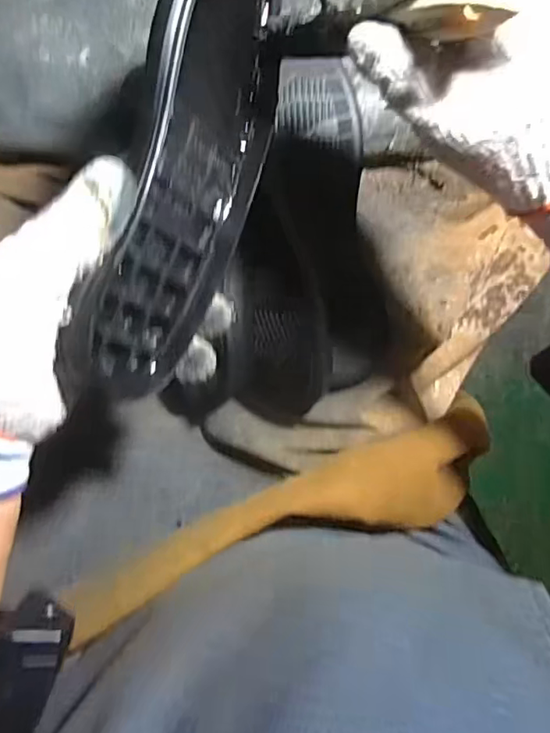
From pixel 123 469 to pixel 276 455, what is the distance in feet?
0.407

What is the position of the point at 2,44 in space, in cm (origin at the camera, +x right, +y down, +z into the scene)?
(-22.1, -26.1, 39.9)

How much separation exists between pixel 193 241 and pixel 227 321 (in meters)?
0.048

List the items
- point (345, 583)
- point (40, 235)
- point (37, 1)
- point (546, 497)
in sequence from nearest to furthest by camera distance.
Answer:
point (40, 235) < point (345, 583) < point (37, 1) < point (546, 497)

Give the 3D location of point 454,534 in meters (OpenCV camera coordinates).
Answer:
(0.136, 0.124, 0.463)

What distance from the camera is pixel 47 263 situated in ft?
0.724

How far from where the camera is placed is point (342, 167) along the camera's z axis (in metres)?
0.417

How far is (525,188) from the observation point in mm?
249

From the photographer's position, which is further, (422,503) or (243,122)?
(422,503)

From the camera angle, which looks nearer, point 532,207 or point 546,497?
point 532,207

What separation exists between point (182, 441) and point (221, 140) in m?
0.281

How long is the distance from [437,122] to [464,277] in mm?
282

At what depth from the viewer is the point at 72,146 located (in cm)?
42.8

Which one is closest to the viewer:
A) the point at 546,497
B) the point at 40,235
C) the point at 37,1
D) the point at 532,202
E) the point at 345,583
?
the point at 40,235

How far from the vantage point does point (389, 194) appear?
49.2 centimetres

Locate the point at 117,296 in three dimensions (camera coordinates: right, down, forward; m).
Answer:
(-0.075, -0.034, 0.256)

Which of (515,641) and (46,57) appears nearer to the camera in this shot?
(515,641)

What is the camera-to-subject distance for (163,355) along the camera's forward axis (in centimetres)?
28.9

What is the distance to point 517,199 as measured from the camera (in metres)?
0.255

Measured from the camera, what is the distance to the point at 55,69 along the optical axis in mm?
407

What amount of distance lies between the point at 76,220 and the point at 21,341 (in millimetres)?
55

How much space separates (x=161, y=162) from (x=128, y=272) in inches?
2.21

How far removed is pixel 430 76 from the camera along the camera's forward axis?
227 mm
